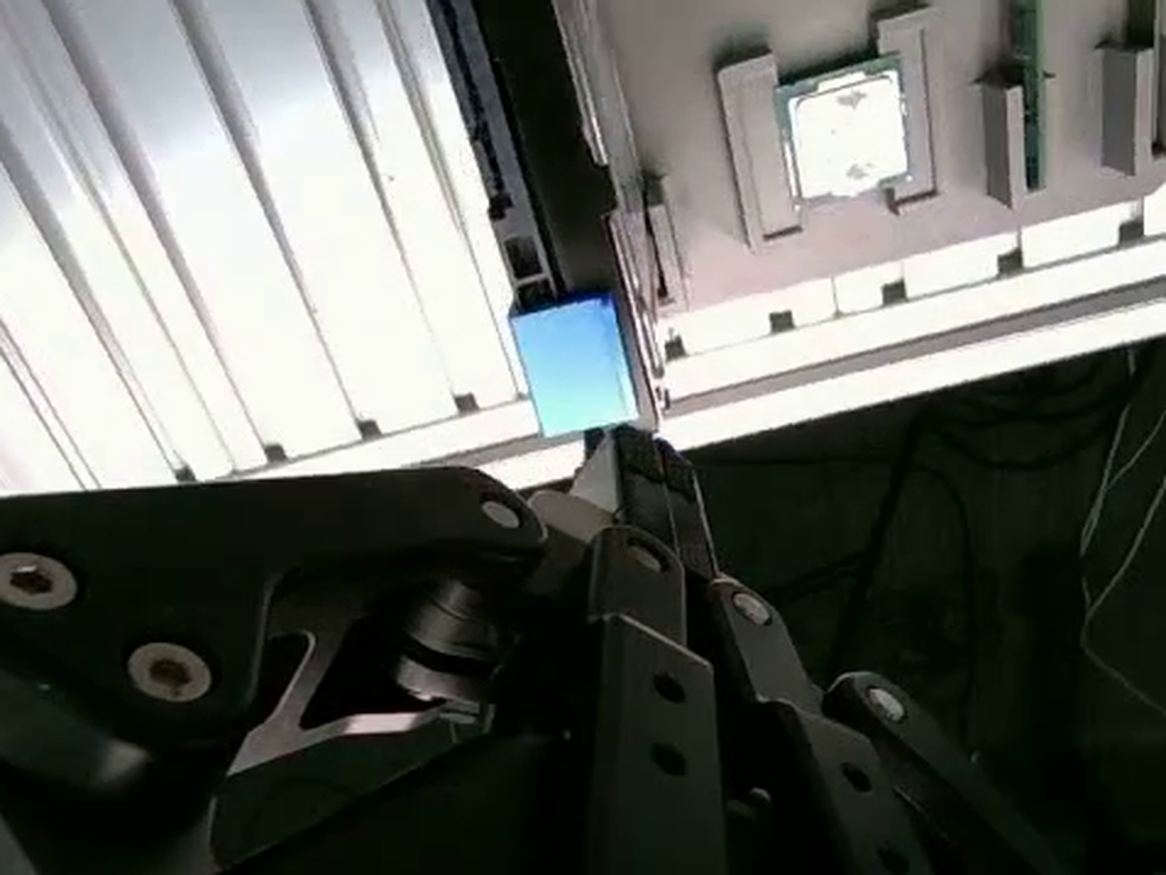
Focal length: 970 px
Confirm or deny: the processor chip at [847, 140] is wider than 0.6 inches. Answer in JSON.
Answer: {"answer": true}
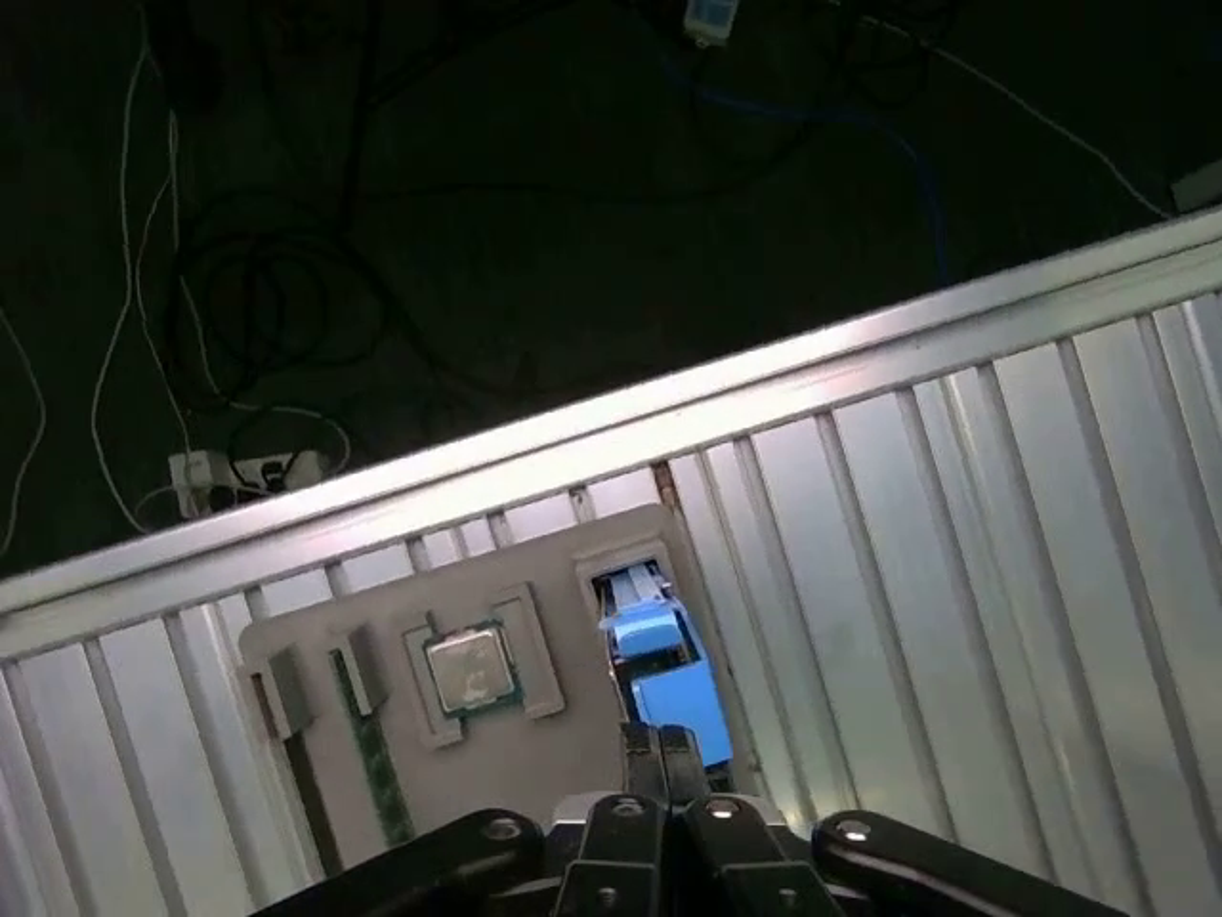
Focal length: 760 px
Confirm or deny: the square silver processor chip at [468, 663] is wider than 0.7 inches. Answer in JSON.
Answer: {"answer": true}
